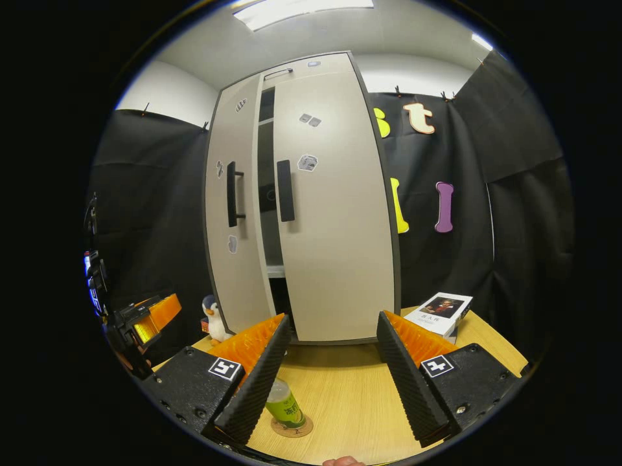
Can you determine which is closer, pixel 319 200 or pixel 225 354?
pixel 225 354

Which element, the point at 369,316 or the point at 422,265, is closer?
the point at 369,316

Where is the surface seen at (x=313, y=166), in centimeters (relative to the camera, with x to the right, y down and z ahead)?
(0.2, -15.3, 37.6)

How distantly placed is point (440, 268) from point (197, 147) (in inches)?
58.82

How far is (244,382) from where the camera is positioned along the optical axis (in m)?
0.058

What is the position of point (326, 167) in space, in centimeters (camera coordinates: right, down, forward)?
(2.9, -15.0, 37.2)

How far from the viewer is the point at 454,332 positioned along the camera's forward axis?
0.335 metres

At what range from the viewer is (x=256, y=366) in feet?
0.246

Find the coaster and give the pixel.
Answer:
[299, 431]

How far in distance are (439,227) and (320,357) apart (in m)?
0.801

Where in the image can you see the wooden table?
(340, 395)

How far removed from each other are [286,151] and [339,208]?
183 mm

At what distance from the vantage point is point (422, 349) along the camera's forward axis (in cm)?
7.7

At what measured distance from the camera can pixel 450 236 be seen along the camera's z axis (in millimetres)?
767

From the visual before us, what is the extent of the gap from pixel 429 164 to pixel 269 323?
97.4 centimetres

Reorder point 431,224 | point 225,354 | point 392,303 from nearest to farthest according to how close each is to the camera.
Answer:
1. point 225,354
2. point 392,303
3. point 431,224

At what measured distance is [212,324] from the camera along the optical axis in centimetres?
48.1

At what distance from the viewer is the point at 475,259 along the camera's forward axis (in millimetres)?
735

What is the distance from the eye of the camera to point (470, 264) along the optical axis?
2.453 ft
